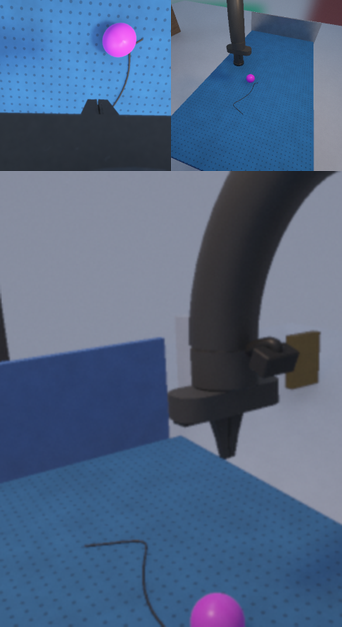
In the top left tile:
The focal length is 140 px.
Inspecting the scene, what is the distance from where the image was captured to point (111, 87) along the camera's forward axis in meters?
0.33

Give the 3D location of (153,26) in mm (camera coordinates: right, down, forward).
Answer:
(135, -118, 285)

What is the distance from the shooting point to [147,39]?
293 millimetres

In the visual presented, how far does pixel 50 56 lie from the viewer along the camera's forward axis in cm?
30.0

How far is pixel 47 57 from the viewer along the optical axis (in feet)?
0.98

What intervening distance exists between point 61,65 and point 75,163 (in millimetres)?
283

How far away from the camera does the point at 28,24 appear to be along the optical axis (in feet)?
0.91

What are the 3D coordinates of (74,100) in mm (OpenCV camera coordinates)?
(-27, 36, 335)

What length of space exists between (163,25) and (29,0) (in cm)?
26.4

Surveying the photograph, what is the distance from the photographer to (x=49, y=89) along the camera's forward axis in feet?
1.06

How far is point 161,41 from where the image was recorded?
0.29 m

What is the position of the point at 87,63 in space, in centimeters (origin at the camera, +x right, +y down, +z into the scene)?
(0.5, -4.8, 30.6)

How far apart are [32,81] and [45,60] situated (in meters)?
0.06

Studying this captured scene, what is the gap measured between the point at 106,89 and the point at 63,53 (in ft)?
0.42

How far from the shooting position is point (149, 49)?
30.0 centimetres

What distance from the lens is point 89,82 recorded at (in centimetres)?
32.0
